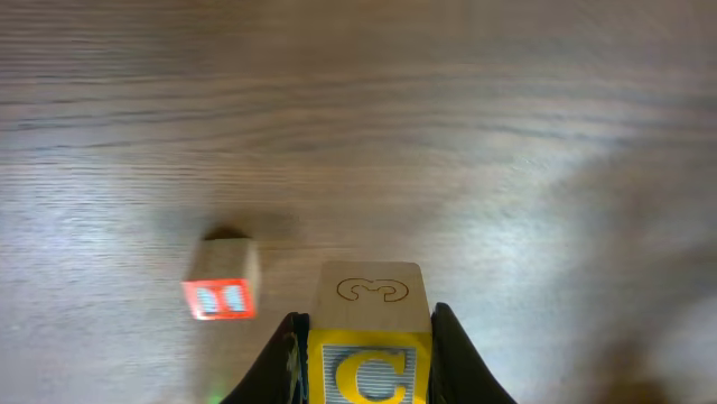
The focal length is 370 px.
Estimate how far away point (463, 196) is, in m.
0.20
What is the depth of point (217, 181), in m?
0.18
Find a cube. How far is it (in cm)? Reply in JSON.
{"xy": [220, 284], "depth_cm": 17.9}
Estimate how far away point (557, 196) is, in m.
0.20
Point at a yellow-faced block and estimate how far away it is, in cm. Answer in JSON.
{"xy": [370, 334], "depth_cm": 8.3}
